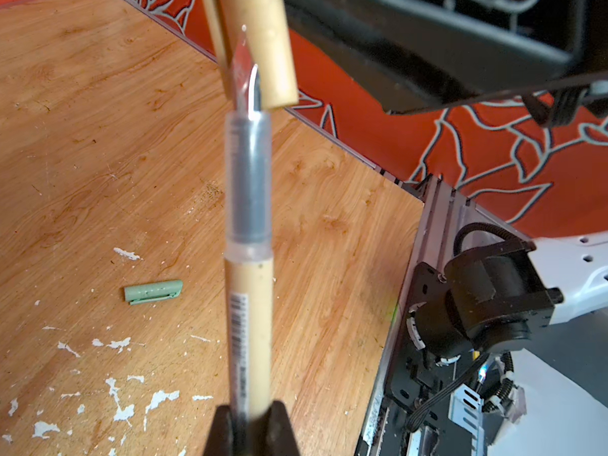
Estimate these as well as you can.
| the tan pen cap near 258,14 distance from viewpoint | 7cm |
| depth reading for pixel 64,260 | 31cm |
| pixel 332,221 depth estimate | 50cm |
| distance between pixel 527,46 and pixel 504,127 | 58cm |
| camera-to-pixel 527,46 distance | 9cm |
